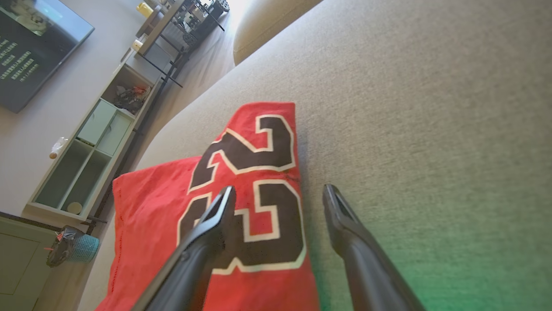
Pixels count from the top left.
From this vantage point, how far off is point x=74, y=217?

1.60 m

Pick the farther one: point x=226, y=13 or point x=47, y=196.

point x=226, y=13

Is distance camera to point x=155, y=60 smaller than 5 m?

yes

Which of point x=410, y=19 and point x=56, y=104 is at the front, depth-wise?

point x=410, y=19

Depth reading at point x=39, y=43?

1.89 m

